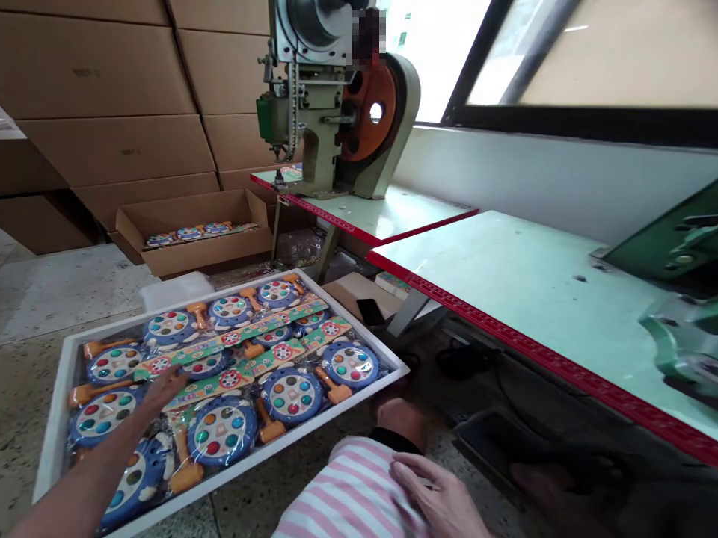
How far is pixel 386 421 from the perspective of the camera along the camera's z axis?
55.8cm

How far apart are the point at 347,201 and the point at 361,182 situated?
0.386ft

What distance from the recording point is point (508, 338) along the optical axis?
454 millimetres

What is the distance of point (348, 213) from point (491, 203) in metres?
0.51

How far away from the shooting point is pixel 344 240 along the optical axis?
67.35 inches

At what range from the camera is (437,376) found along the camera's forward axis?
41.19 inches

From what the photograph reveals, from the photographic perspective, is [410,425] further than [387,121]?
No

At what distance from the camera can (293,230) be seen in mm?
1465

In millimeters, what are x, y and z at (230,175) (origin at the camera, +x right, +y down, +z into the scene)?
(-811, -801, 1359)

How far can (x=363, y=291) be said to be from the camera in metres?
1.14

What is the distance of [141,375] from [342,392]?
549 mm

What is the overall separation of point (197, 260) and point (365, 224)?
2.965ft

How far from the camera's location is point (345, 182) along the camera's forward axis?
1.09 meters

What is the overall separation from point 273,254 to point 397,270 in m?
1.07

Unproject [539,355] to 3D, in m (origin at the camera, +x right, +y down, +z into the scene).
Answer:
(0.262, 0.174, 0.430)

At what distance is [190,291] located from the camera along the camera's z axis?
0.85 metres

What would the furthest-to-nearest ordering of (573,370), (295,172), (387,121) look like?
(295,172), (387,121), (573,370)

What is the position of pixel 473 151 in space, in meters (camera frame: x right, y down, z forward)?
(0.390, -0.561, 0.970)

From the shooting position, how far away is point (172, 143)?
42.38 inches

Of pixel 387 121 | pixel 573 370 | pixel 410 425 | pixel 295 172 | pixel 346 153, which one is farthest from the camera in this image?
pixel 295 172

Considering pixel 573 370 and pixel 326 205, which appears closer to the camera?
pixel 573 370

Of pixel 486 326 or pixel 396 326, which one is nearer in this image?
pixel 486 326

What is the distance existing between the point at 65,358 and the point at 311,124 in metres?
1.21
